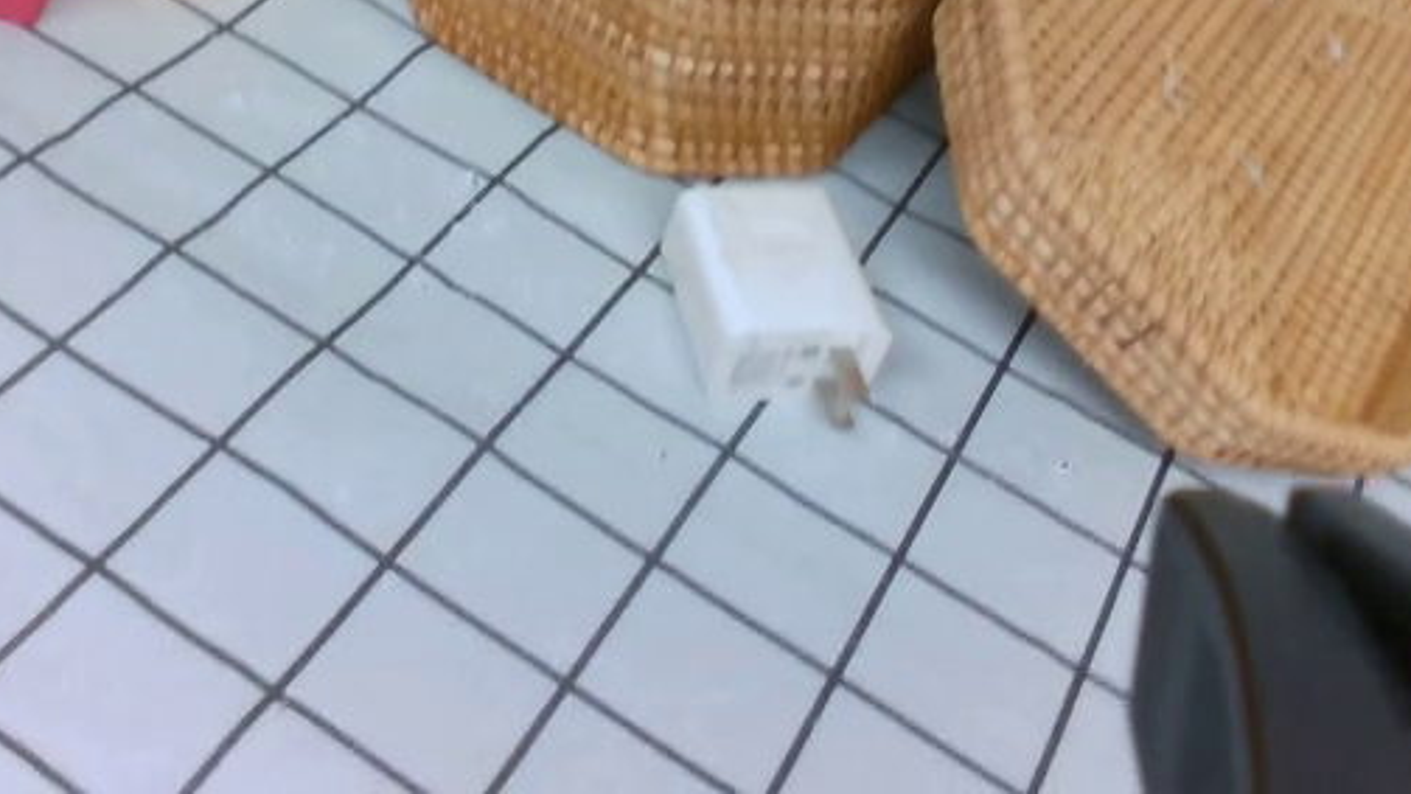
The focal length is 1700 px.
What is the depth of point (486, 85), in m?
0.512
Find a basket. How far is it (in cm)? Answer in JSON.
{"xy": [1221, 63], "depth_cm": 51.1}
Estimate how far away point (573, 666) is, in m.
0.374
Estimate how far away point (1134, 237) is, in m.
0.458
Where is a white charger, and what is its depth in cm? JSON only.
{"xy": [784, 318], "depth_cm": 42.8}
